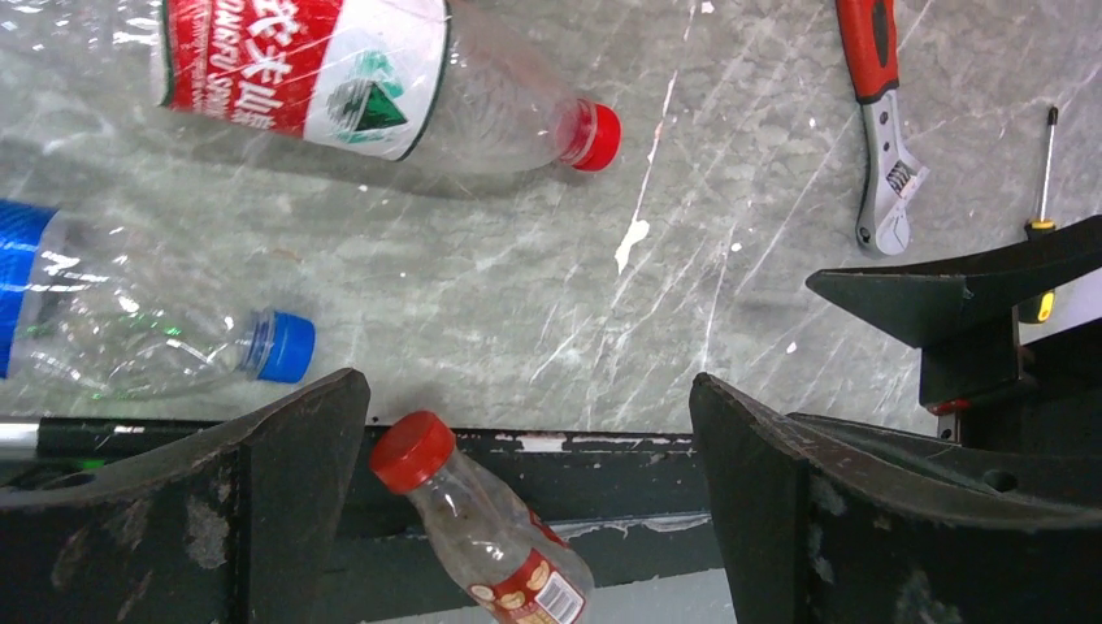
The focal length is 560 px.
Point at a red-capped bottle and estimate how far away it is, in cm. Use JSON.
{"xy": [525, 577], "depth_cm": 28.4}
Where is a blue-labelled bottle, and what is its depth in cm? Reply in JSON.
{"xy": [128, 325], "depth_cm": 22.3}
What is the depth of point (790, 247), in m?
0.39
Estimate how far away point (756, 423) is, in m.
0.10
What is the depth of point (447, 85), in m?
0.20
